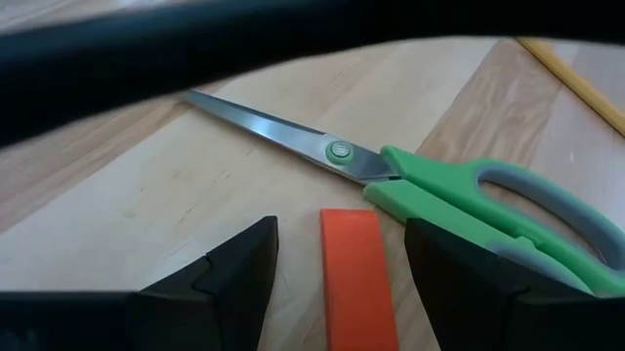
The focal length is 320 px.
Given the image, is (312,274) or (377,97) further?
(377,97)

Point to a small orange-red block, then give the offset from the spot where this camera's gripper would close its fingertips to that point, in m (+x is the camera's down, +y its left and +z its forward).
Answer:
[356,278], offset (0.011, -0.003, -0.015)

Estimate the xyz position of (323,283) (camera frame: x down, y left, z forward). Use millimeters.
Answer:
(32, -3, 98)

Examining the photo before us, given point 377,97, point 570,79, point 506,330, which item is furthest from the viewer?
point 570,79

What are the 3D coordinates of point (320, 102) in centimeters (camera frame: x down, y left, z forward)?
(-3.3, -0.3, 13.6)

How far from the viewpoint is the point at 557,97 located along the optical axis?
6.40 inches

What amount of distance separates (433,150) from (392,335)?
0.076m

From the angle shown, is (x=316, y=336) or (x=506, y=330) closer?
(x=506, y=330)

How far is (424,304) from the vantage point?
0.092 meters

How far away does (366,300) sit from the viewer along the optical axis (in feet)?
0.302

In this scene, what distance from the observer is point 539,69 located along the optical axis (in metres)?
0.173

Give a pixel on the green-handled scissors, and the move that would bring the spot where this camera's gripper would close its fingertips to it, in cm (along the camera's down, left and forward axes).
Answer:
(459, 196), offset (-1.3, -4.2, 0.3)

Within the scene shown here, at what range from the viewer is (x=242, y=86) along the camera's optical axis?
13.4cm

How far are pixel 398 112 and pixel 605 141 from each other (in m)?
0.104

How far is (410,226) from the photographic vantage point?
0.333 ft

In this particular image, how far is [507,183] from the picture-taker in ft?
0.417

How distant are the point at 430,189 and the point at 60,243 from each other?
0.120 metres

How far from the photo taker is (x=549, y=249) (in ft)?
0.356

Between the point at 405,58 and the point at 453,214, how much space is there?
0.091 metres
